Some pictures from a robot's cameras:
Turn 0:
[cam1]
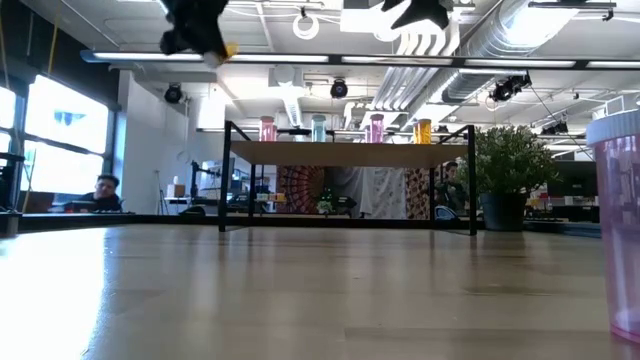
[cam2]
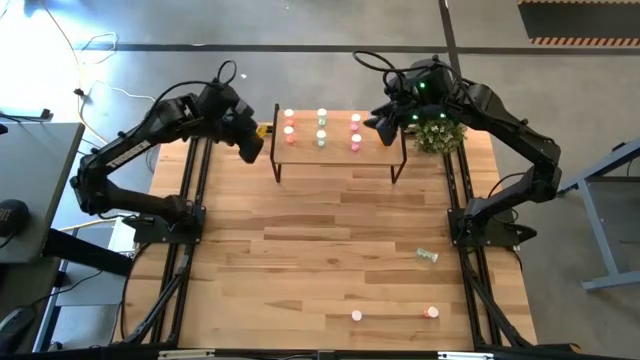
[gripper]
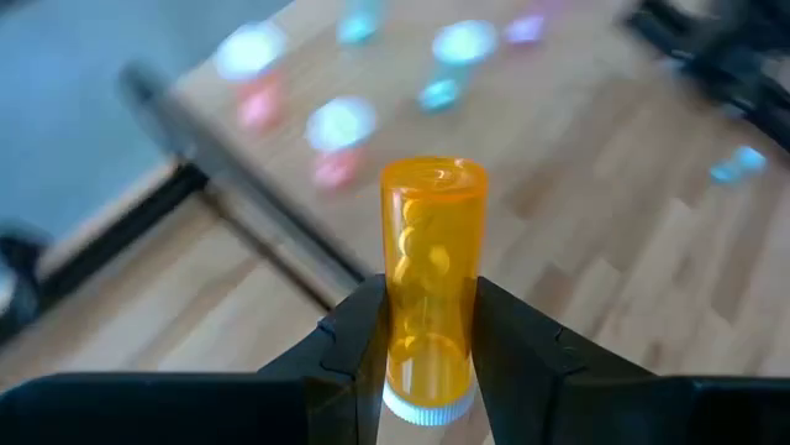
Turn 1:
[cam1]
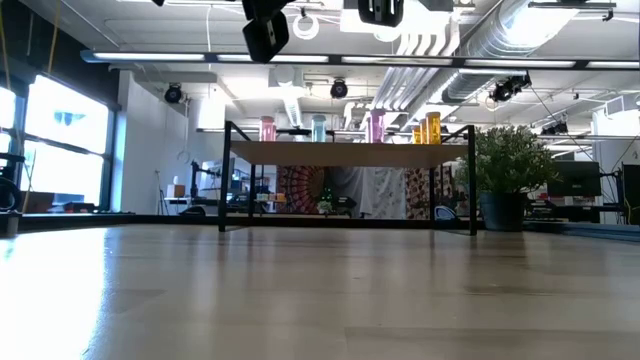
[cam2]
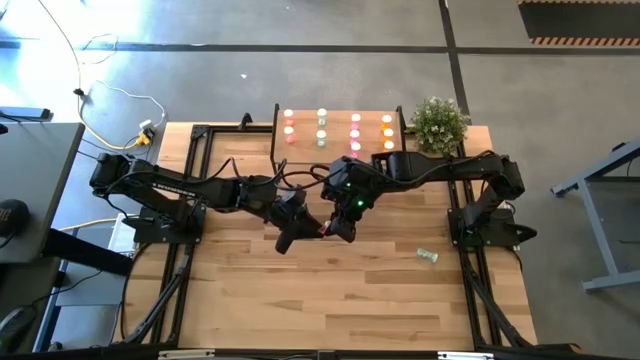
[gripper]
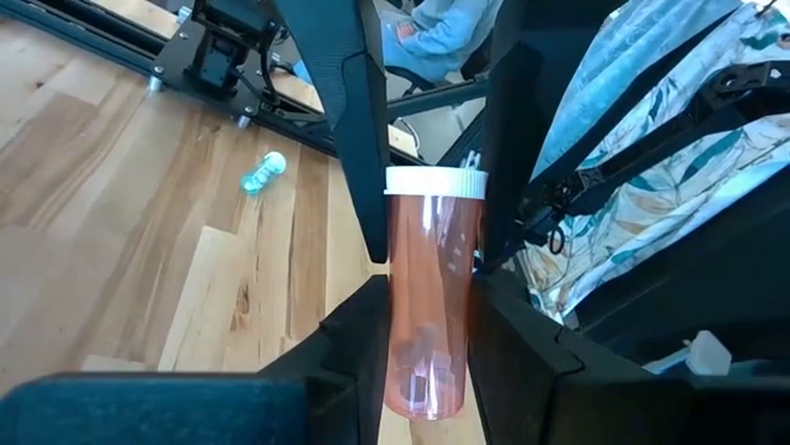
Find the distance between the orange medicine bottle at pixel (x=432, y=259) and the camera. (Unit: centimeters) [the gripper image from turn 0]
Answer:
8.6
